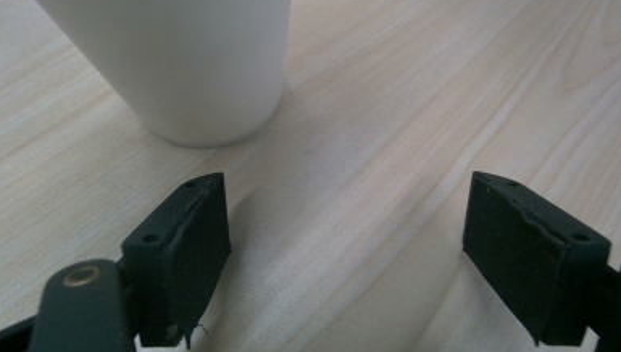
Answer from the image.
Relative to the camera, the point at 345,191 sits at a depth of 11.7 centimeters.
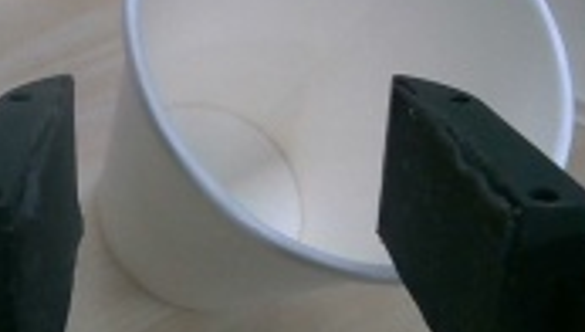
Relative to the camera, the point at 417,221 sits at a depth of 9.8 centimeters.
